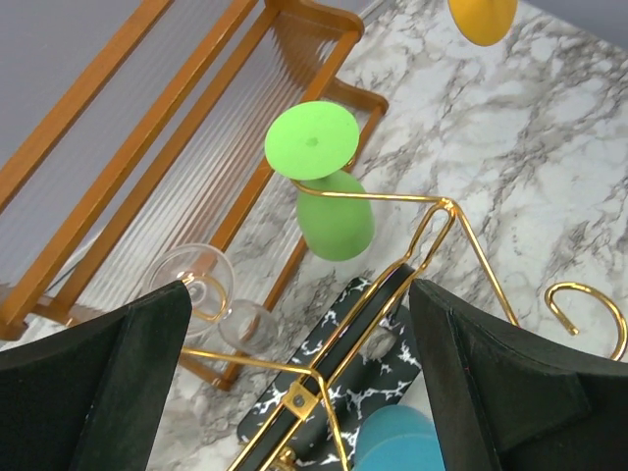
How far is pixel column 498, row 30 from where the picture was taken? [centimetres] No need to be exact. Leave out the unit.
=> 26
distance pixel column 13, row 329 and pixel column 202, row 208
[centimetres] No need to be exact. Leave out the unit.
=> 23
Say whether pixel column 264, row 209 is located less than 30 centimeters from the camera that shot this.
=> No
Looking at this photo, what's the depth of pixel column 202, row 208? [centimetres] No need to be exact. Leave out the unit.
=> 47
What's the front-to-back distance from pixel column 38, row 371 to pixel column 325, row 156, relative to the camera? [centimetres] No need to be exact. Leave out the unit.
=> 23
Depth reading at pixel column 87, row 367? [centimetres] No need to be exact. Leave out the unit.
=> 8
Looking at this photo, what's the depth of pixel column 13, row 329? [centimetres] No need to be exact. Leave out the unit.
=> 27
